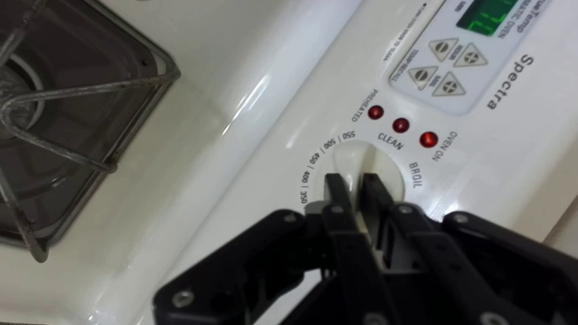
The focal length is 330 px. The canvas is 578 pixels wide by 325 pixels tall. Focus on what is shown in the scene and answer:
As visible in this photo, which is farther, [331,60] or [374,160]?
[331,60]

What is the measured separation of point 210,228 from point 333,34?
0.762ft

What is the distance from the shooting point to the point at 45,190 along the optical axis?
303mm

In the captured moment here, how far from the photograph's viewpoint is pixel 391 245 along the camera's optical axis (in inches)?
5.22

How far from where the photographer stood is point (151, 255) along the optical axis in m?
0.36

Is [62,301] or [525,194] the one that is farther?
[62,301]

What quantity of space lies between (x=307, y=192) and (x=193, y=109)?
0.631 ft

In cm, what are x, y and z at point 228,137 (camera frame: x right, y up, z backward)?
(-6.8, 2.8, -35.9)

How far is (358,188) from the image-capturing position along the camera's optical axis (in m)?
0.18

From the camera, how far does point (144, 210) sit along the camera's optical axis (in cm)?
35.6

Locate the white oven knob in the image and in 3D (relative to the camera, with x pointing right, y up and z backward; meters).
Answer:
(388, 165), at (0.054, -0.001, -0.184)

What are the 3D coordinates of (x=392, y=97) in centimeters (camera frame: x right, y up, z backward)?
(6.1, 4.0, -20.1)

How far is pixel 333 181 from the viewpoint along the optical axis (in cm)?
15.7

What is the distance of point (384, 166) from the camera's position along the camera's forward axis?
18.4cm

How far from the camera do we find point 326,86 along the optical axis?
224 millimetres

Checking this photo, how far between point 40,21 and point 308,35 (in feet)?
0.77

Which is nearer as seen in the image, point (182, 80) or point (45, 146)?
point (45, 146)

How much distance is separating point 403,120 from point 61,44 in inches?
10.73
